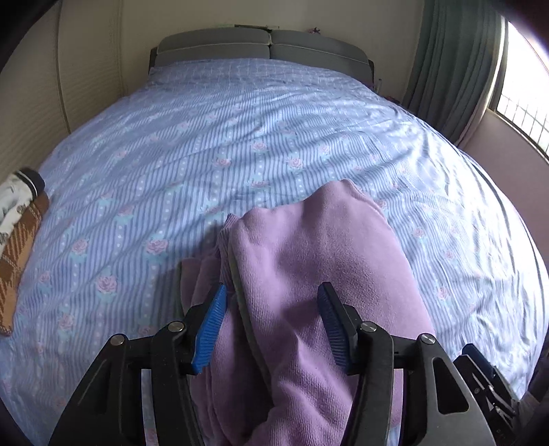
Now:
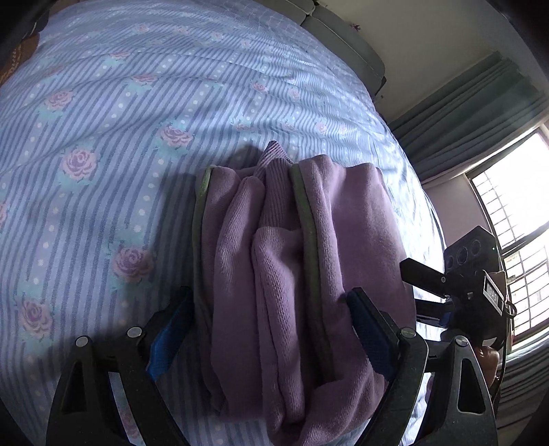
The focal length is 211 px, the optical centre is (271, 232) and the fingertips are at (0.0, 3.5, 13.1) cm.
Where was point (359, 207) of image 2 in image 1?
[311, 240]
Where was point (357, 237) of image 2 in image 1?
[311, 274]
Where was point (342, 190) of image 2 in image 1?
[298, 227]
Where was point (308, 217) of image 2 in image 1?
[236, 277]
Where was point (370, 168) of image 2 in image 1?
[326, 189]
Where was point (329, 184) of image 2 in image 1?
[259, 235]
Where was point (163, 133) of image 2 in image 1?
[147, 248]
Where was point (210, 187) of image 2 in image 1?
[182, 277]
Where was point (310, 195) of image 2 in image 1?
[236, 255]
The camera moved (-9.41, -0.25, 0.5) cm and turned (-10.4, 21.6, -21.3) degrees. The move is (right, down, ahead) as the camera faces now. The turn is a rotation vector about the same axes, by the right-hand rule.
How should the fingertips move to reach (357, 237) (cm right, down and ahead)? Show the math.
Match in image 1: (311, 274)
Lens distortion: small
Without the rotation = (311, 274) rotated by (10.4, -21.6, 21.3) degrees = (221, 233)
Shift in x = 221 - 357 = -136 px
Pixels from centre = 221 - 271 = -50 px
Depth = (focal length · move right - pixels from centre · move ahead) / shift = (211 · (-9.41) - (-50) · 0.5) / (-136) = (-1985.51 - (-25)) / (-136) = -1960.51 / (-136) = 14.4 cm
Right of the camera ≈ 6.2 cm
Down from the camera ≈ 0.3 cm
Offset = (right, down, depth) - fingertips = (6.2, 0.3, 14.4) - (0.0, 3.5, 13.1) = (6.2, -3.2, 1.3) cm
If I closed now, would that point be between the fingertips? no
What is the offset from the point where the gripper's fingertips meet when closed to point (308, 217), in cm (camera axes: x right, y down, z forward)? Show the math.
Match in image 1: (236, 277)
Lens distortion: small
Without the rotation = (236, 277) rotated by (10.4, -21.6, 21.3) degrees = (138, 208)
Shift in x = 138 - 308 = -170 px
Pixels from centre = 138 - 271 = -133 px
Depth = (focal length · move right - pixels from centre · move ahead) / shift = (211 · (-9.41) - (-133) · 0.5) / (-170) = (-1985.51 - (-66.5)) / (-170) = -1919.01 / (-170) = 11.3 cm
Right of the camera = (x - centre x) · depth / focal length = (308 - 271) · 11.3 / 211 = 2.0 cm
Down from the camera = (y - centre y) · depth / focal length = (217 - 232) · 11.3 / 211 = -0.8 cm
Offset = (right, down, depth) - fingertips = (2.0, -0.8, 11.3) - (0.0, 3.5, 13.1) = (2.0, -4.3, -1.8) cm
If I closed now, would that point be between the fingertips? no
